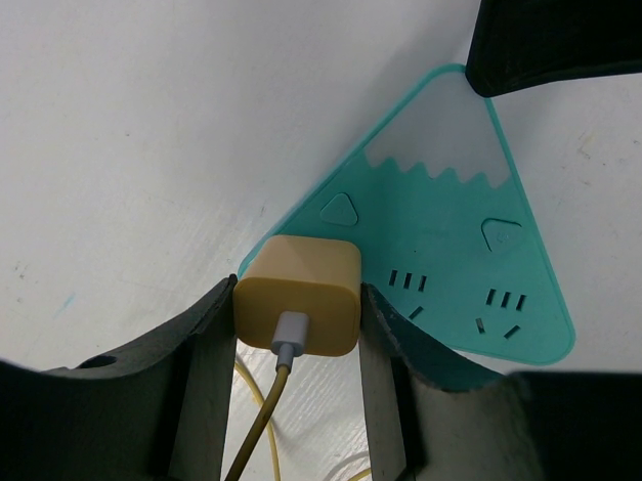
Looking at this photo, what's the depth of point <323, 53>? 7.7 in
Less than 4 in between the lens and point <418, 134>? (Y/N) N
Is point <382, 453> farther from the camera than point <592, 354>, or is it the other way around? point <592, 354>
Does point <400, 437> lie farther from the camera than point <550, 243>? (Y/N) N
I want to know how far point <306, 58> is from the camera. 7.7 in
